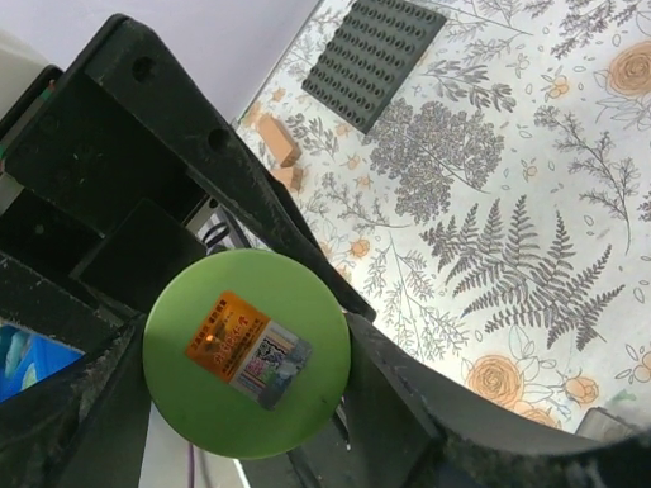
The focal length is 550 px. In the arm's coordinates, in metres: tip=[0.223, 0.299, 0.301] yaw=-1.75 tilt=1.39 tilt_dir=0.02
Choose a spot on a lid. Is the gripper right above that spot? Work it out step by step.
Lid: at (245, 351)
Spot straight below the gripper: (618, 420)
Gap right in the picture ≈ 0.015 m (measured in the arm's xy plane; from this camera angle, the point appears left of the landing spot)
Gap up in the picture ≈ -0.014 m (measured in the arm's xy plane; from this camera angle, the point appears above the landing spot)
Picture right, in the arm's axes = (cos(yaw), sin(yaw)) = (cos(-1.75), sin(-1.75)) = (-0.178, -0.984)
Picture up, in the arm's axes = (-sin(yaw), cos(yaw)) = (0.984, -0.178)
Move = gap right × picture right + gap up × picture up = 0.015 × (-0.178, -0.984) + (-0.014) × (0.984, -0.178) = (-0.016, -0.012) m
Goal = tip + move = (0.223, 0.299) + (-0.016, -0.012) = (0.207, 0.287) m
Length of the move = √((-0.016)² + (-0.012)²) = 0.02000 m
Lined up (within 0.02 m)? 0.02000 ≥ 0.02, so no
